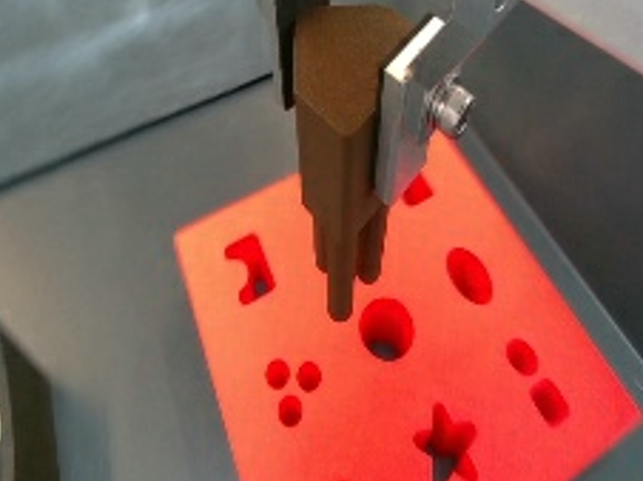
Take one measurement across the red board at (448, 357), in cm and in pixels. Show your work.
True size ≈ 23.4 cm
Edge pixels: (226, 418), (577, 322)
Apparent size = sqrt((577 - 226)^2 + (418 - 322)^2) = 364 px
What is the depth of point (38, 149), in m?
0.43
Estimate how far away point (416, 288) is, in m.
0.31
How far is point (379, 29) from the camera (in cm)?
13.2
